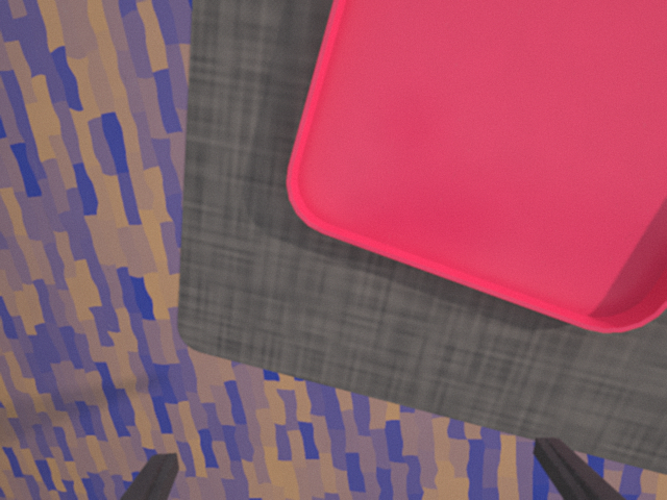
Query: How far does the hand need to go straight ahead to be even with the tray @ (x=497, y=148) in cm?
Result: 8
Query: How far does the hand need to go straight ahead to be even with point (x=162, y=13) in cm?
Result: 12
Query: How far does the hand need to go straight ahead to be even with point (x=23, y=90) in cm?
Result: 14
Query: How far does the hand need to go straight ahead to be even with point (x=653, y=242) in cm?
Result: 7
